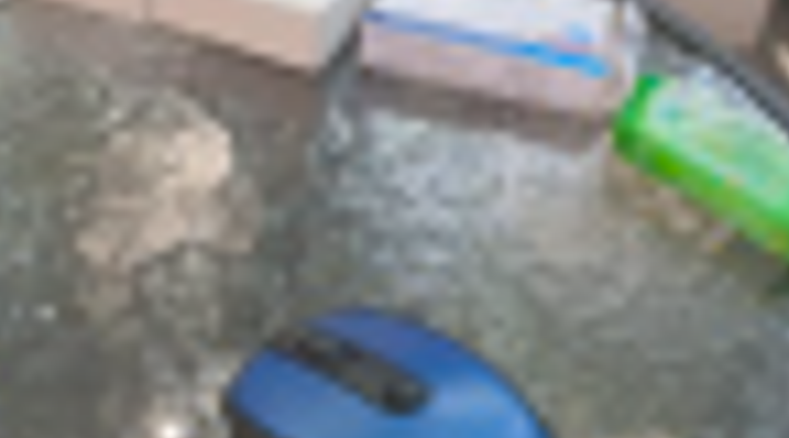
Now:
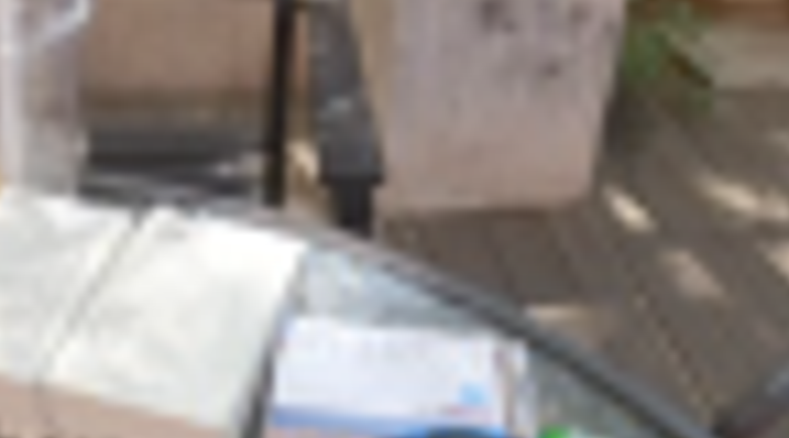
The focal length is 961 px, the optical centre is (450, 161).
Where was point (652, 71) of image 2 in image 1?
out of view
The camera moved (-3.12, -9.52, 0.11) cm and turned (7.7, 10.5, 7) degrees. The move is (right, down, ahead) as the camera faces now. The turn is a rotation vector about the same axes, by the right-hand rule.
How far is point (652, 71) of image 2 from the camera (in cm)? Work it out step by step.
Same point in image 1: out of view, so can't triangulate
Depth by eye ≈ 253.2 cm
